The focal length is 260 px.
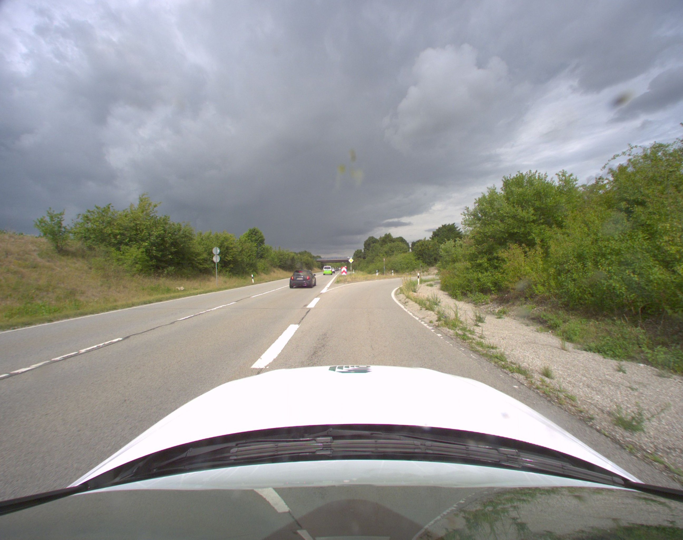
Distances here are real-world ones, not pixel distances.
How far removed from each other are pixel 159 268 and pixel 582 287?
24.7 meters

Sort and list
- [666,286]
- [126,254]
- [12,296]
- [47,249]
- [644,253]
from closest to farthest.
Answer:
1. [666,286]
2. [644,253]
3. [12,296]
4. [47,249]
5. [126,254]

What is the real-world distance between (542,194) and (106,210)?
2568cm

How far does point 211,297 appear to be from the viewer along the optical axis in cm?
1349

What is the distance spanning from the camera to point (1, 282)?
34.5ft

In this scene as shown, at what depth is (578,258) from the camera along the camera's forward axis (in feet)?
25.4

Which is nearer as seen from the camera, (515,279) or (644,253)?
(644,253)

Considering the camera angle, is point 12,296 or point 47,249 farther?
point 47,249

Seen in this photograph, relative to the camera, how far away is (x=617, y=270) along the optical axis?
19.5 feet

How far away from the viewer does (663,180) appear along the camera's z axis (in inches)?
307

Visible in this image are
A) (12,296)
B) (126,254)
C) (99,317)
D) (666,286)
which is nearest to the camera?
(666,286)

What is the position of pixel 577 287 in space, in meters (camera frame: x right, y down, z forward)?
(6.48, 0.53, 7.16)

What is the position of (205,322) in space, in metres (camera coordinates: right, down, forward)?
(-4.07, 1.54, 7.41)

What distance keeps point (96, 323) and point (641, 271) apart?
13813 millimetres

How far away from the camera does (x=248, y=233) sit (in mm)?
44463

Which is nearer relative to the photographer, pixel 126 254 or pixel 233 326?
pixel 233 326

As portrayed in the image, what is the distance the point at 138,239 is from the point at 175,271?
152 inches

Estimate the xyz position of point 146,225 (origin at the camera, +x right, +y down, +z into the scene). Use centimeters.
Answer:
(-1500, -319, 1916)

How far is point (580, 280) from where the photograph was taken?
676cm

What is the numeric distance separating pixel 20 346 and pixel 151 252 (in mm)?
16357

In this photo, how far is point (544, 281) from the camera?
873cm

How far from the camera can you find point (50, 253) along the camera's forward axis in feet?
46.9

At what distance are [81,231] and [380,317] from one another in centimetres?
2180
